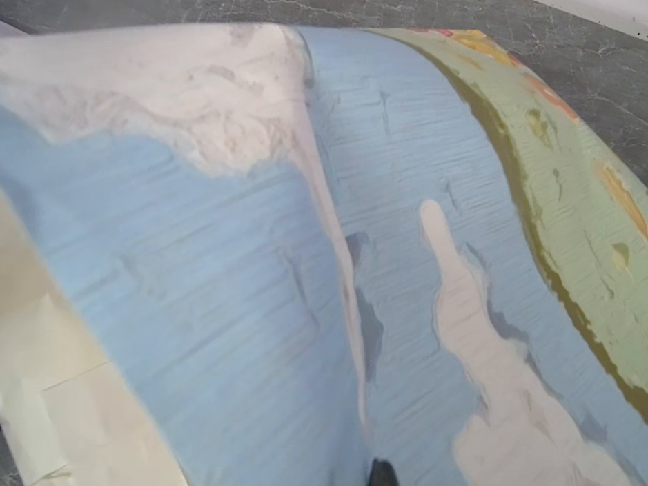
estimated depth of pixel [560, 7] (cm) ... 39
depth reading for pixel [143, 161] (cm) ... 8
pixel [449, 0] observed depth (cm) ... 40
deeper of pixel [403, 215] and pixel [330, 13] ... pixel [330, 13]
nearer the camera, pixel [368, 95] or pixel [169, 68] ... pixel [169, 68]
